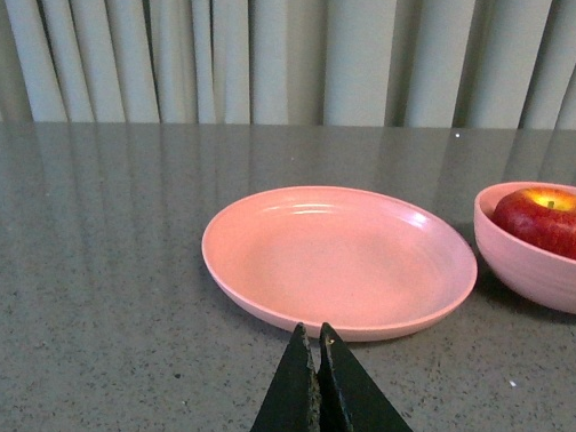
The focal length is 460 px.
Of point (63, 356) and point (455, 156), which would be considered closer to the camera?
point (63, 356)

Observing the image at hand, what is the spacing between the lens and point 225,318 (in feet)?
0.969

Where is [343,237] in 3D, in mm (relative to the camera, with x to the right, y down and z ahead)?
(47, 18, 390)

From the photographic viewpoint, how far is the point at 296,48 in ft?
2.245

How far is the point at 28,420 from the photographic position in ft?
0.708

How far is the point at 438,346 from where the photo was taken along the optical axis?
11.11 inches

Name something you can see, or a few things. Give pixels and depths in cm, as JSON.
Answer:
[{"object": "bowl", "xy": [554, 279], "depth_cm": 28.1}]

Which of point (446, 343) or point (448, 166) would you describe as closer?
point (446, 343)

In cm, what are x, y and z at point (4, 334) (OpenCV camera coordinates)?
(-17.8, 7.4, 27.1)

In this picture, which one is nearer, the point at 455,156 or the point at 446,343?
the point at 446,343

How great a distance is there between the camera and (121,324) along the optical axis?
0.285 metres

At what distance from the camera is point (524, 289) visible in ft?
1.003

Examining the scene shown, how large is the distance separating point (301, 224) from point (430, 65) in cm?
42.5

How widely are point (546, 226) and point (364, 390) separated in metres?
0.281

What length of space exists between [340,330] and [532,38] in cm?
61.1

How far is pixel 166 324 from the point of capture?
0.287 metres

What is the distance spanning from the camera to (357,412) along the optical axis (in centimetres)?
7.1

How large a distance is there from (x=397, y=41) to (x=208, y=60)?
0.921 ft
